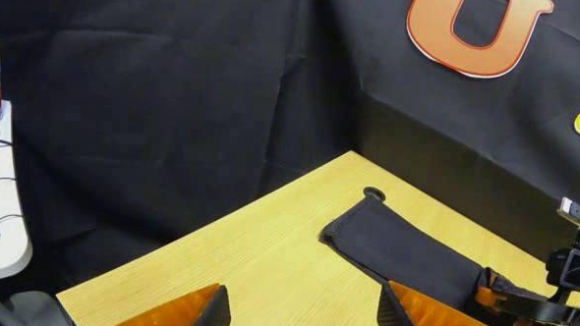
point (133, 30) observed depth - 21.2 inches
point (185, 64) observed depth - 25.3 inches
point (535, 9) observed depth - 16.2 inches
point (69, 195) observed depth - 26.7 inches
point (485, 241) observed depth - 23.5 inches
point (375, 233) observed depth - 20.7 inches
